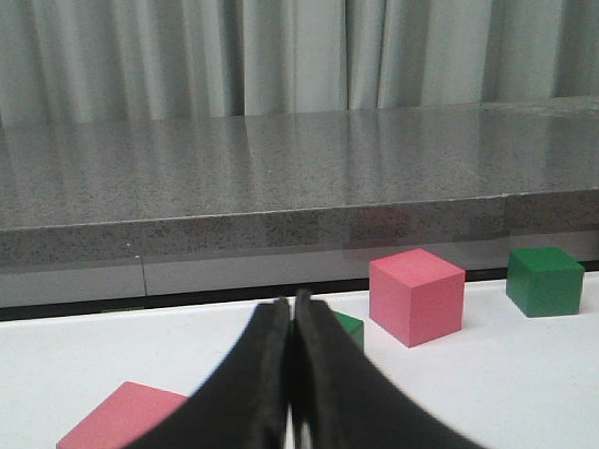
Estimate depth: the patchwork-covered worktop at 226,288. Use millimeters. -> The camera can't see the patchwork-covered worktop from here.
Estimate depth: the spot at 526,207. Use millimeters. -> 553 millimeters
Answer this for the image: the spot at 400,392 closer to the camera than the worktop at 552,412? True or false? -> True
